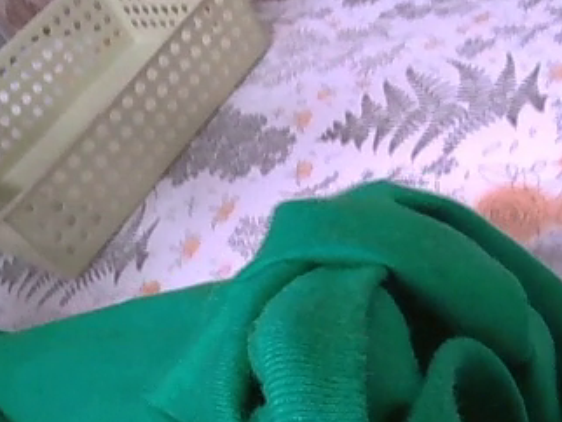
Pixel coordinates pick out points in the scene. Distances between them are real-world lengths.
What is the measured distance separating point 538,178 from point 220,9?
291 mm

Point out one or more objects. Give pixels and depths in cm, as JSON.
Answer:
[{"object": "ribbed hem", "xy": [320, 415], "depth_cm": 7.1}]

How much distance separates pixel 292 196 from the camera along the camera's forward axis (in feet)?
1.536

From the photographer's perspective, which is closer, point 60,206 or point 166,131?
point 60,206

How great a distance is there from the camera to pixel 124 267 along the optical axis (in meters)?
0.491

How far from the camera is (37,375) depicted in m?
0.294

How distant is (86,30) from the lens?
2.270ft

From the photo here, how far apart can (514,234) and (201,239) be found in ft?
0.695

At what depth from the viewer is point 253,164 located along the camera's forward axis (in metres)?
0.509

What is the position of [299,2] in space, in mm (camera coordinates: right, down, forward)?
(18, -192, 646)

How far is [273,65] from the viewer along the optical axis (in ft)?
1.935

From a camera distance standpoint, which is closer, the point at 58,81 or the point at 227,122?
the point at 227,122

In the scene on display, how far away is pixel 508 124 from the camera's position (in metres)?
0.428

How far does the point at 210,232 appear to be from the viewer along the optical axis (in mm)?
478

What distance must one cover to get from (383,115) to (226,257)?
14.9 centimetres

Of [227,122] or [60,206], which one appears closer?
[60,206]

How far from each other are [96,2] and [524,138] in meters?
0.462

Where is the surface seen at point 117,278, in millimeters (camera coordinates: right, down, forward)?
(-115, 48, 485)
